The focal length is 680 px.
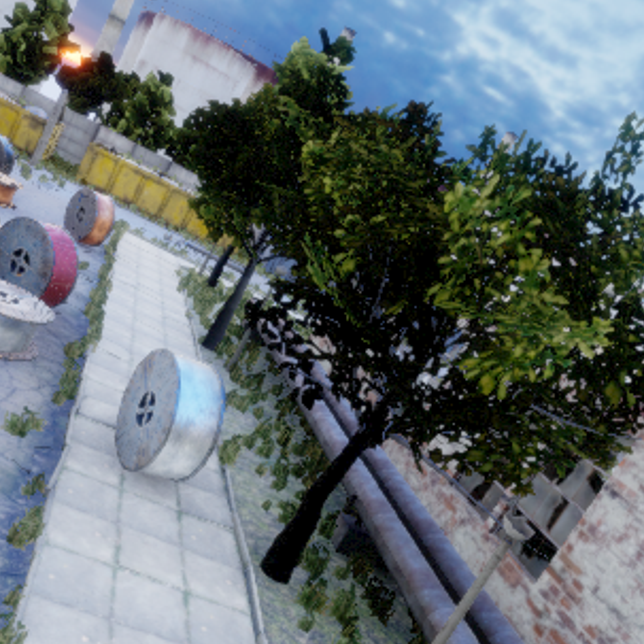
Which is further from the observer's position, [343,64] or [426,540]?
[343,64]

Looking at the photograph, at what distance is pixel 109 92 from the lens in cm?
5434

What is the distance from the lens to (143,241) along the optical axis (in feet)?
112

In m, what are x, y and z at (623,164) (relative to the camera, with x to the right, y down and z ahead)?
(3.28, -1.74, 8.20)

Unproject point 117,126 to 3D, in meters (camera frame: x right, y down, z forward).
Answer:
(-15.60, -14.70, 50.08)

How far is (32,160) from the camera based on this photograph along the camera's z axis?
1540 inches

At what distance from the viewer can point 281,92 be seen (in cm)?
1873

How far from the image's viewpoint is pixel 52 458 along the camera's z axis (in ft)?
32.7

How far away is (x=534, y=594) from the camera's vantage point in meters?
12.6

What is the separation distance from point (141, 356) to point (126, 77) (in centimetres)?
4321

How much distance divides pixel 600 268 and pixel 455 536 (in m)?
8.59

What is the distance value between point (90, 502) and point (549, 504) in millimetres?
12486

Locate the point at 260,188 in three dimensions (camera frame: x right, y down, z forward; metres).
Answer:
(-1.81, -3.66, 18.75)

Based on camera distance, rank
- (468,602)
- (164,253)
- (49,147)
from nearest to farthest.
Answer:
(468,602)
(164,253)
(49,147)

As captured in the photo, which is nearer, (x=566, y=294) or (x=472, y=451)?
(x=566, y=294)

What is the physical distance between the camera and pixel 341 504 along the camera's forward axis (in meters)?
14.6

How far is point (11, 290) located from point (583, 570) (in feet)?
39.0

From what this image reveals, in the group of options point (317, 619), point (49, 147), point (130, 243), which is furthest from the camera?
point (49, 147)

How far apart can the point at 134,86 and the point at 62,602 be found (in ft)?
172

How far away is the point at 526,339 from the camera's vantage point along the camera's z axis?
7.28m

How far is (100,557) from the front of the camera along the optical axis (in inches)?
329

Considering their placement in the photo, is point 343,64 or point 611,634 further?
point 343,64

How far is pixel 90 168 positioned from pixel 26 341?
108 feet
